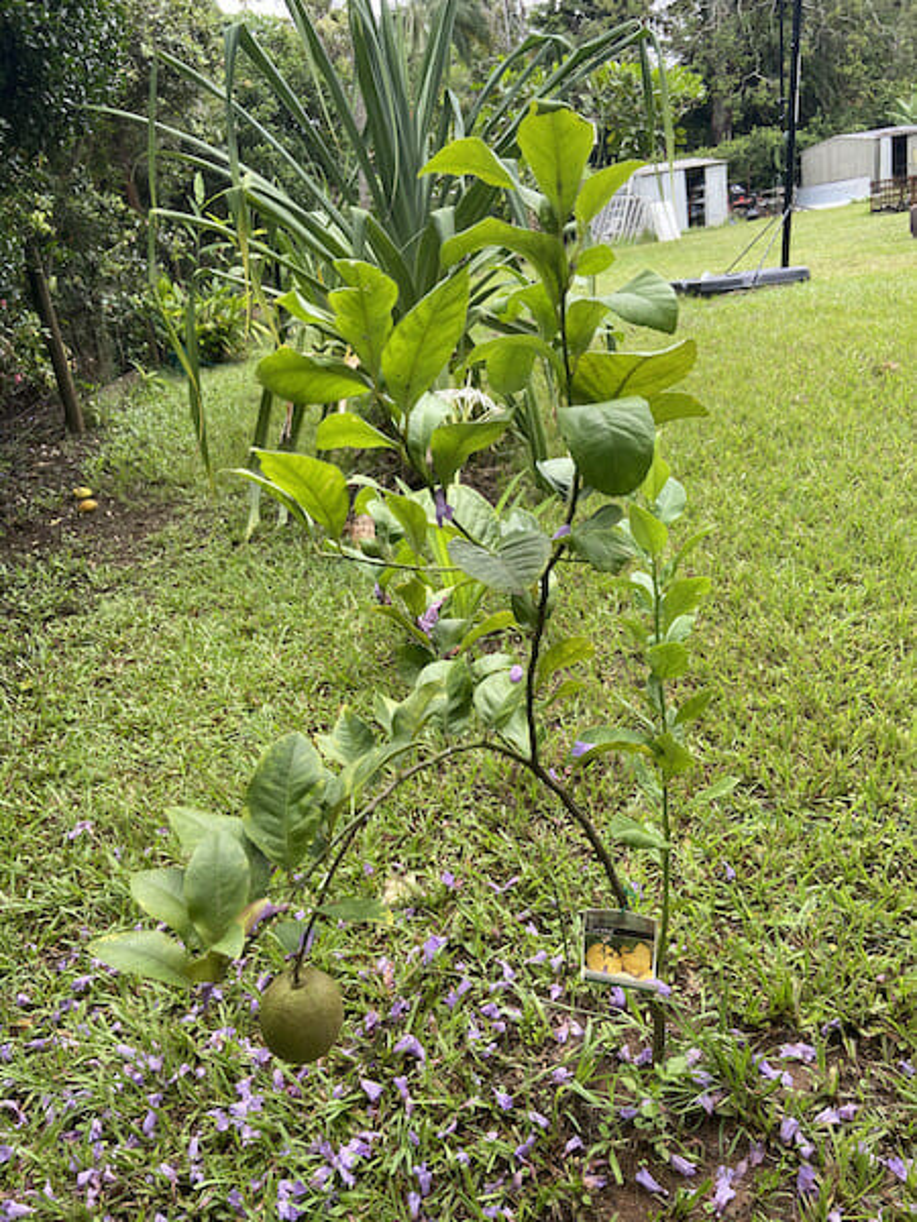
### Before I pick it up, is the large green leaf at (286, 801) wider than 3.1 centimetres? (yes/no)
yes

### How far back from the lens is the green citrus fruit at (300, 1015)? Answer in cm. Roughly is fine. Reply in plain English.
The estimated depth of the green citrus fruit at (300, 1015) from the camera is 100 centimetres.

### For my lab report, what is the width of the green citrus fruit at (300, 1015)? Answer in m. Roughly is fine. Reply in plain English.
The width of the green citrus fruit at (300, 1015) is 0.07 metres.

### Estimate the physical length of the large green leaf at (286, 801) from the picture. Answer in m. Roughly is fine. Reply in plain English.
In the real world, the longest dimension of the large green leaf at (286, 801) is about 0.12 metres.

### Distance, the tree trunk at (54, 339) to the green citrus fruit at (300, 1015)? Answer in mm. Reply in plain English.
Straight-line distance, the tree trunk at (54, 339) to the green citrus fruit at (300, 1015): 3415 millimetres.

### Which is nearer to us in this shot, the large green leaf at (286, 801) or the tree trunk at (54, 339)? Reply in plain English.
Of the large green leaf at (286, 801) and the tree trunk at (54, 339), the shallower in depth is the large green leaf.

